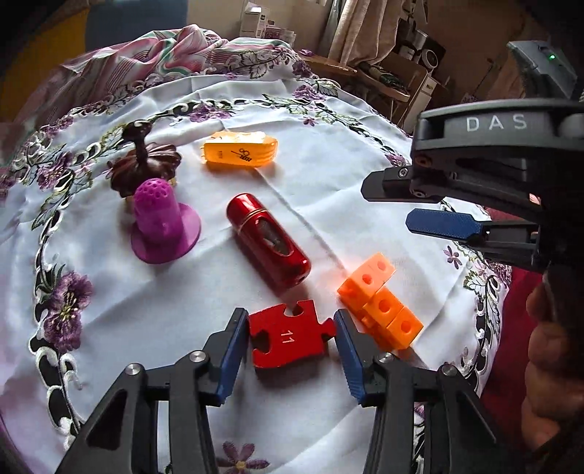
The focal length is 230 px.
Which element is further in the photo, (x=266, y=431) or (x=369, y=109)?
(x=369, y=109)

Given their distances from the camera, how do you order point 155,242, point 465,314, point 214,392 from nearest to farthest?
point 214,392 → point 155,242 → point 465,314

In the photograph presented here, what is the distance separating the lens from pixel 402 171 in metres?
0.095

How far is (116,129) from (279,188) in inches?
9.86

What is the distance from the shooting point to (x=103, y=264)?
0.391 feet

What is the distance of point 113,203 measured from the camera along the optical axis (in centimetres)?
14.6

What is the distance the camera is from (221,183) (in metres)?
0.184

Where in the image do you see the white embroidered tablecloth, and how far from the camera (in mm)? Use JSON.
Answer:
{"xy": [110, 302], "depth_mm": 108}

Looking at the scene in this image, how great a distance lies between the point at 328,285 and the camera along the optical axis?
149 millimetres

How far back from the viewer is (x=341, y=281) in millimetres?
152

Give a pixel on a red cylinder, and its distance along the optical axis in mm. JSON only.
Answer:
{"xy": [268, 242], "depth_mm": 134}

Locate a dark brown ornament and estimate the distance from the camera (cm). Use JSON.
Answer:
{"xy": [143, 164], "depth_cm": 13.4}

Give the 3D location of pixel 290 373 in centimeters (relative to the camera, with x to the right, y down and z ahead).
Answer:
(0.0, 6.6, 11.3)

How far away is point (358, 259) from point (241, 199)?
0.318ft

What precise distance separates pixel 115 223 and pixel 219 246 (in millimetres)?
95

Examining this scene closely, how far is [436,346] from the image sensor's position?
0.444ft

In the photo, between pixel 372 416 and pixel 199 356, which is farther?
pixel 372 416

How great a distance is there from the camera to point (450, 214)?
120mm

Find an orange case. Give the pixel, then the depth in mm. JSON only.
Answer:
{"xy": [239, 150], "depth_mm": 186}

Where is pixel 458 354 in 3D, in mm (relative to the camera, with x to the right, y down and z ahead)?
(141, 84, 134)

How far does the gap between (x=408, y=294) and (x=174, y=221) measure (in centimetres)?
17.9
